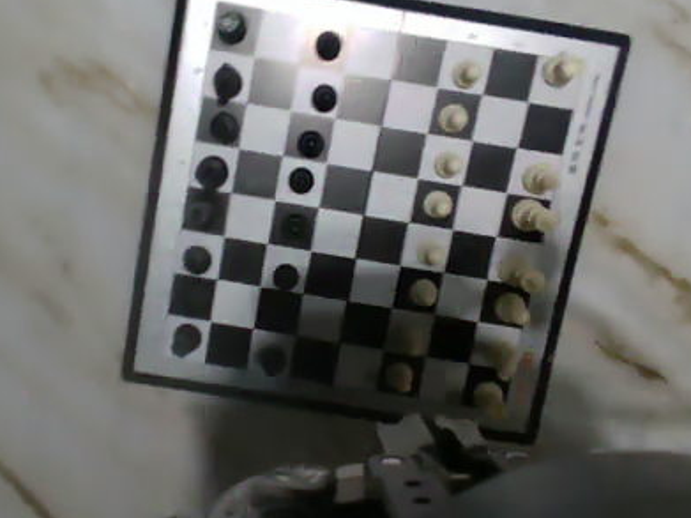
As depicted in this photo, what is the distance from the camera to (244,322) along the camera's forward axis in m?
0.406

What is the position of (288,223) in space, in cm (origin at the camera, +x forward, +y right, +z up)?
(40.0, -2.8, 1.8)

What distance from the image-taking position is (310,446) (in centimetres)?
43.0

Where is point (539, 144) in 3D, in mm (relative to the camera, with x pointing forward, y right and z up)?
(405, 96, 57)

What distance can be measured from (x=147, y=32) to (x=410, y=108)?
135 millimetres

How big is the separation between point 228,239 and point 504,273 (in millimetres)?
141

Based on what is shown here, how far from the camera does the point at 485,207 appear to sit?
40.7 cm

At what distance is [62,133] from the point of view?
397 mm

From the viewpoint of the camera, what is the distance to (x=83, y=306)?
0.411 metres

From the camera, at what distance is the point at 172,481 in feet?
1.409

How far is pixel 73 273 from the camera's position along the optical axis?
408mm

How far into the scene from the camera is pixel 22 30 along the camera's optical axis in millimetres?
387

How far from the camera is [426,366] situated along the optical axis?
1.369 feet

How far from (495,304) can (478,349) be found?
0.081ft

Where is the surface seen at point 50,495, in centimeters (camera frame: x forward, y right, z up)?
(42.5, -16.0, -12.9)

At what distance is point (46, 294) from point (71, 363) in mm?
39

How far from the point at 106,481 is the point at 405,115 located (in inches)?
9.84

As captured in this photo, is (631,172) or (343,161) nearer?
(343,161)

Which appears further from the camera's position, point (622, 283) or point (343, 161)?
point (622, 283)

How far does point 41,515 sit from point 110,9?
0.270m
